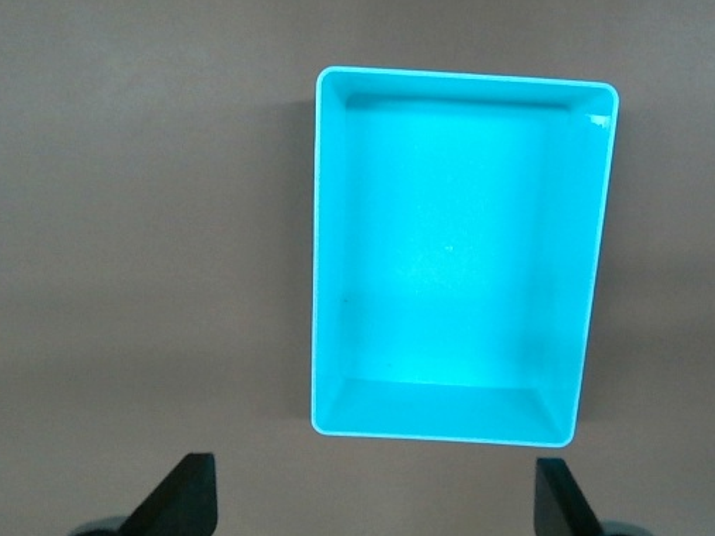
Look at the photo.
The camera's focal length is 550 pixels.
in gripper-cam coordinates, is the turquoise bin @ (x=461, y=184) an up move or a down move?
Go up.
Moving forward 0.5 metres along where it's aimed, does the hand stay short of the turquoise bin @ (x=461, y=184)? (Y/N)
N.
How far should you strafe to line up with the turquoise bin @ (x=461, y=184) (metres)?
Around 0.058 metres right.
